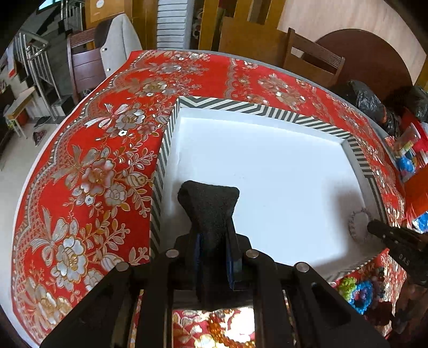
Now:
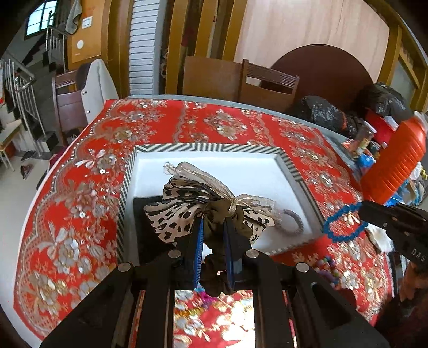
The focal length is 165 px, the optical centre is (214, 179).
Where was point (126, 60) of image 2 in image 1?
[153, 18]
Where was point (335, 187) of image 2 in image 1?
[386, 187]
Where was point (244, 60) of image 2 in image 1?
[290, 29]
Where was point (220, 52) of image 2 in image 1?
[261, 18]
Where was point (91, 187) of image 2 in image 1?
[104, 156]
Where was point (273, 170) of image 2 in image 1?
[341, 158]
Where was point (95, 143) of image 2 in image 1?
[114, 97]
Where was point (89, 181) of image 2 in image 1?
[102, 148]
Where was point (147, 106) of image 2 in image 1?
[184, 58]
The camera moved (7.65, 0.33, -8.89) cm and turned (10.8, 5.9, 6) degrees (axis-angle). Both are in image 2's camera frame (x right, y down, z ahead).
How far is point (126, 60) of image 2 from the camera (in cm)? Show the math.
In image 1: (153, 18)
Lens distortion: too large to triangulate
Depth: about 76.8 cm
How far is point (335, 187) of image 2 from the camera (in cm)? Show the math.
In image 1: (386, 187)
Lens distortion: too large to triangulate
Depth: about 36.8 cm
